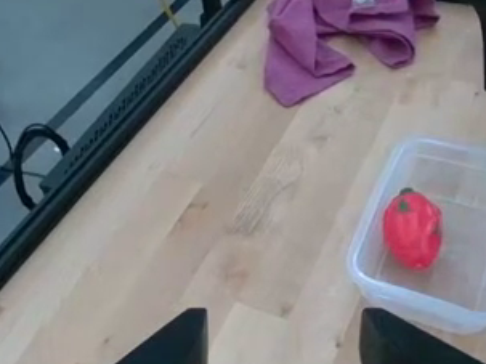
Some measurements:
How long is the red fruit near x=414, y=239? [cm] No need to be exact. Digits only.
6

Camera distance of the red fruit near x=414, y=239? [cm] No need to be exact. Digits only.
40

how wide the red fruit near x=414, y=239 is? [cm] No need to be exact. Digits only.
4

